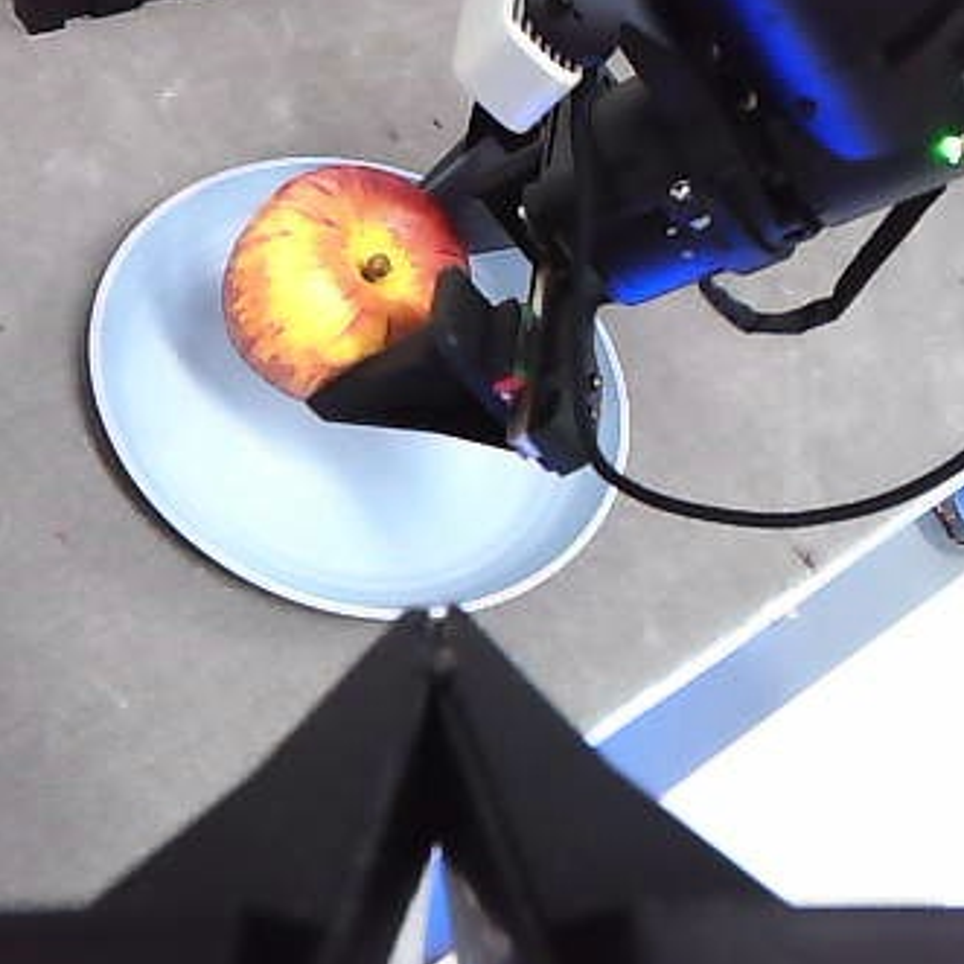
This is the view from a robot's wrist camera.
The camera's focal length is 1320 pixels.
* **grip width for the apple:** 3.0 inches
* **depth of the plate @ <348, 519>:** 18.1 inches
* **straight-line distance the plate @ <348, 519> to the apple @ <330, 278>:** 3.9 inches
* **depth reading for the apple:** 15.8 inches
